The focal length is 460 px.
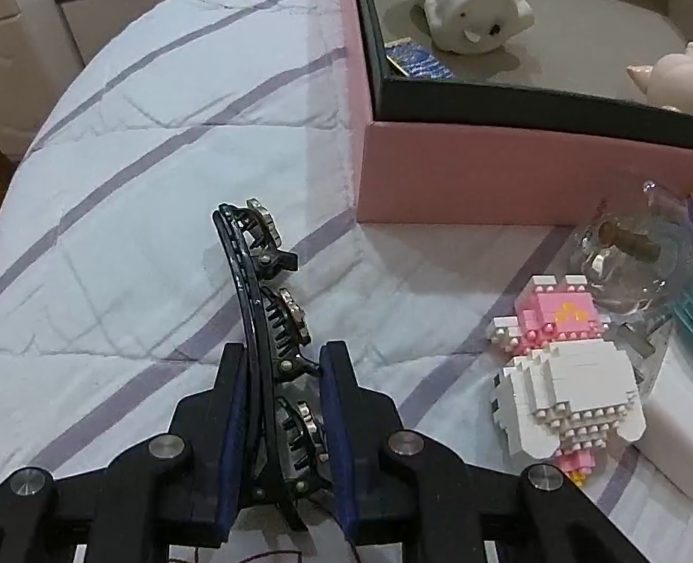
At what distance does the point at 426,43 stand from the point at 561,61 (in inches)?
2.99

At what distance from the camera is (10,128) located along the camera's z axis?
92.0 centimetres

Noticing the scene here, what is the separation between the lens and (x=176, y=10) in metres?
0.212

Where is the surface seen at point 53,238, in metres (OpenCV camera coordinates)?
(-0.103, -0.014, 0.139)

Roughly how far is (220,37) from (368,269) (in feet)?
0.473

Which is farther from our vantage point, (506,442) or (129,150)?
(129,150)

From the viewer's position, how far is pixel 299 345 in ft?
0.392

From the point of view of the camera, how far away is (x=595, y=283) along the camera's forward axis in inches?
5.47

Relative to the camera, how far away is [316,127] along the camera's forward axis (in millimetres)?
170

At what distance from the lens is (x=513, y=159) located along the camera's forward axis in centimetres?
12.6

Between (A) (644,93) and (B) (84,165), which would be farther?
(A) (644,93)

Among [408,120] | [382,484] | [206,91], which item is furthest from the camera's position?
[206,91]

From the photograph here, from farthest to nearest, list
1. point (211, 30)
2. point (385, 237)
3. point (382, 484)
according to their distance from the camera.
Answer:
point (211, 30) > point (385, 237) > point (382, 484)

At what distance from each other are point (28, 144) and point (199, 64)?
1.146 m

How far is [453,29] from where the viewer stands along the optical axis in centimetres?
18.0

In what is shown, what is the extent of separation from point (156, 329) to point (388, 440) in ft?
0.264

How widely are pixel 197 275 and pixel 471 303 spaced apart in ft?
0.279

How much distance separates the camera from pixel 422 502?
0.066 metres

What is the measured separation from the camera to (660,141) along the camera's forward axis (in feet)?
0.388

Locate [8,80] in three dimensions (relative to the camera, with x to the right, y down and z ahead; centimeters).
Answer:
(-77.7, -46.0, 78.5)

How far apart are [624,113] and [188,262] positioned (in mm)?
141

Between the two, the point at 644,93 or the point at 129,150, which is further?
the point at 644,93

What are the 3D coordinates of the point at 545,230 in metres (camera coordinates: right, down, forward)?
(0.072, -0.016, 0.154)
